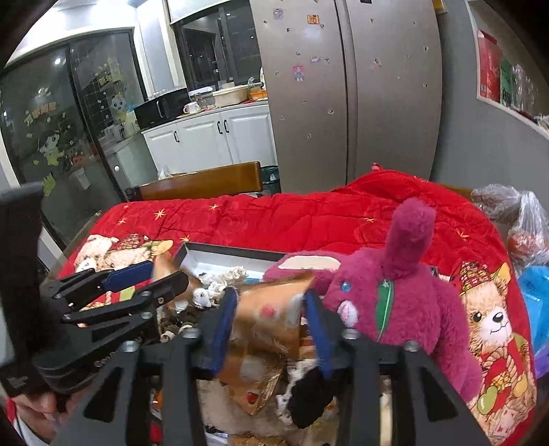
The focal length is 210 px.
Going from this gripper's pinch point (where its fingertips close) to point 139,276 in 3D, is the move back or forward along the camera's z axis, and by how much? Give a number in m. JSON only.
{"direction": "forward", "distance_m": 0.048}

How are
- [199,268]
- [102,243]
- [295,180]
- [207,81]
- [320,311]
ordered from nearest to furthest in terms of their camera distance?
[320,311], [199,268], [102,243], [295,180], [207,81]

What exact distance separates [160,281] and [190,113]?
1.810 m

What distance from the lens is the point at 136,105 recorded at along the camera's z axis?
1.540 metres

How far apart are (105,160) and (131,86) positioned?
88.2 centimetres

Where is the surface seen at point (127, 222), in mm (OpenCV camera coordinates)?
(-330, -34, 406)

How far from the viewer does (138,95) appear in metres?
1.514

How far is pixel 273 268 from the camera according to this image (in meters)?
0.191

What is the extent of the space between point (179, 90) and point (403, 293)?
2.093m

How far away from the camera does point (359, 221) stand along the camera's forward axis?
11.74 inches

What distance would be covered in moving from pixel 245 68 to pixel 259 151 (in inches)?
33.81

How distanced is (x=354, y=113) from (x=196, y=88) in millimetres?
1670

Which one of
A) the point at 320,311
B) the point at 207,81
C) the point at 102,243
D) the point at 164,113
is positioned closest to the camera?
the point at 320,311

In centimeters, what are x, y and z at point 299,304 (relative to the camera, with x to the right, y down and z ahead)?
(1.6, 3.6, 10.8)

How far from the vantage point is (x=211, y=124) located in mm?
1429

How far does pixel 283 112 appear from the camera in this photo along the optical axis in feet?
3.024

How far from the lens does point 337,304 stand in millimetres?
126

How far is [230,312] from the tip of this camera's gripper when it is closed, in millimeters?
38

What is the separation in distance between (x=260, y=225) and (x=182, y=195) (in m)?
0.341

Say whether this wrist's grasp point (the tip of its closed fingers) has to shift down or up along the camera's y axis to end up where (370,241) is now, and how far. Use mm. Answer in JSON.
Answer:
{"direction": "up", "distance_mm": 31}

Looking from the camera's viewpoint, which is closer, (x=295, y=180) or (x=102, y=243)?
(x=102, y=243)

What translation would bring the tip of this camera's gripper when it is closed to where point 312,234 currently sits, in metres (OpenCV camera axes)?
(0.059, -0.040, 0.168)

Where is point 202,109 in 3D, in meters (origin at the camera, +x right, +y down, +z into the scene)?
(-0.563, -1.060, 1.469)

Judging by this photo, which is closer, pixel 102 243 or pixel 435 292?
pixel 435 292

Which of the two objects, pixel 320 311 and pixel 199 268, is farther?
pixel 199 268

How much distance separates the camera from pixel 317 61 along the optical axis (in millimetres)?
689

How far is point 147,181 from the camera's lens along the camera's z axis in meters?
1.935
